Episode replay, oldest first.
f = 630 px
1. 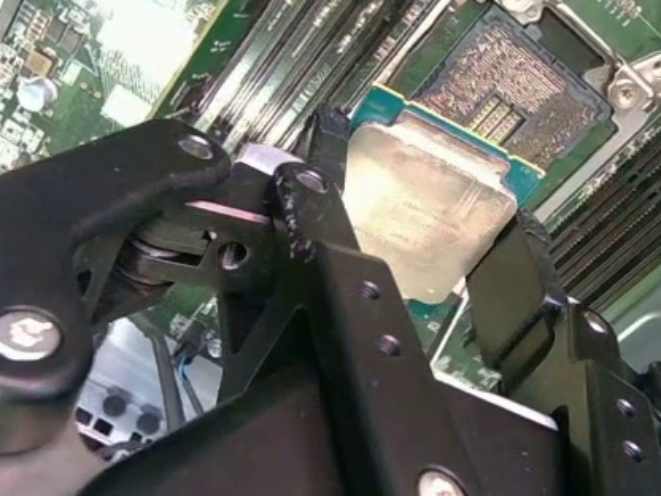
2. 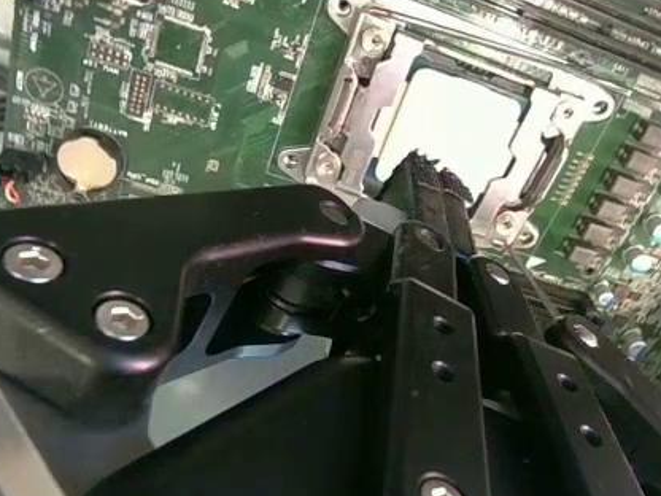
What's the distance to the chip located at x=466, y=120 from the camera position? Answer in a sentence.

From where the picture was taken, the chip located at x=466, y=120 is about 20.6 centimetres away.

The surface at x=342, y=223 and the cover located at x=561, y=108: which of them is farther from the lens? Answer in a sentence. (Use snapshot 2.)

Between the surface at x=342, y=223 and the cover located at x=561, y=108, the one lying at greater depth is the cover located at x=561, y=108.

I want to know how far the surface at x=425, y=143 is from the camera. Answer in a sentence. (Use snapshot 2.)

The z-distance from the camera to the surface at x=425, y=143 is 21.2 centimetres.

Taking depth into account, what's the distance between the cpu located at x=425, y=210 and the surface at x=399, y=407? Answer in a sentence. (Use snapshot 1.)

As the crow flies, the cpu located at x=425, y=210 to the surface at x=399, y=407 is 7.8 centimetres.

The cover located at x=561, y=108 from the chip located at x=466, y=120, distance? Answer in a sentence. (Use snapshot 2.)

The cover located at x=561, y=108 and the chip located at x=466, y=120 sit about 3.2 centimetres from each other.

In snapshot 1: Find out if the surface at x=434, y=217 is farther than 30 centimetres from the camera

no

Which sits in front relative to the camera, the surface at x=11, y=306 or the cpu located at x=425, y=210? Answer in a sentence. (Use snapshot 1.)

From the camera's viewpoint, the closer of the surface at x=11, y=306 and the cpu located at x=425, y=210 is the surface at x=11, y=306.

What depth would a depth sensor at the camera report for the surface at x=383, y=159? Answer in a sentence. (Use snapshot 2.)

Seen from the camera, the surface at x=383, y=159 lies at a depth of 21.6 centimetres.

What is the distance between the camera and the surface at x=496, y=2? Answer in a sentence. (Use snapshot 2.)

The surface at x=496, y=2 lies at roughly 19.1 centimetres from the camera.

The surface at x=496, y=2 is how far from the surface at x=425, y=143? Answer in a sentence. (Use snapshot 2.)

The surface at x=496, y=2 lies at a distance from the surface at x=425, y=143 of about 5.0 centimetres.

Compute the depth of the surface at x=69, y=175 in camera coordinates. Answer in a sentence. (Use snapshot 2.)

The surface at x=69, y=175 appears at a camera distance of 22.6 centimetres.

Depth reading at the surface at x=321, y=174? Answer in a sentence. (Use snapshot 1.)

Measured from the camera, the surface at x=321, y=174 is 11.6 centimetres away.

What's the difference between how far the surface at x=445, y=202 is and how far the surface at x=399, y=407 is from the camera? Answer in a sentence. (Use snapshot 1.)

Measured from the camera, the surface at x=445, y=202 sits behind the surface at x=399, y=407 by 7.1 centimetres.

